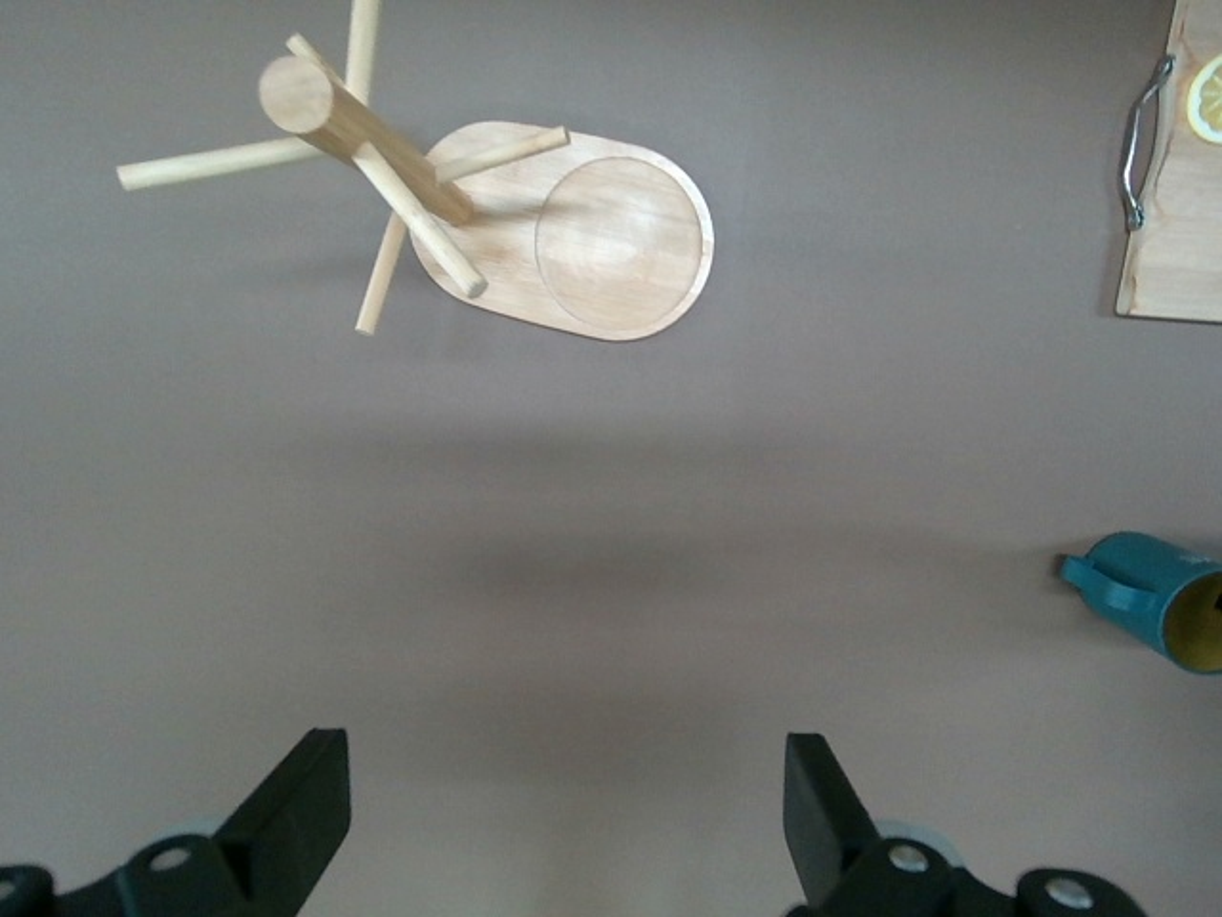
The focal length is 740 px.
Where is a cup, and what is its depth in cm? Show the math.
Location: (1154, 583)
Opposite edges: (1130, 633), (1184, 549)
Size in the image = sqrt((1184 - 1130)^2 + (633 - 549)^2) = 100 px
Physical size: about 7.3 cm
Depth = focal length * physical size / size in the image = 740 * 7.3 / 100 = 54.0 cm
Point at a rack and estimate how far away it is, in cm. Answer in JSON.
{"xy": [594, 239], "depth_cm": 52.6}
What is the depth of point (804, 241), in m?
0.537
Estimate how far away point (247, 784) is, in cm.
61.7
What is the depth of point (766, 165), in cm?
52.5
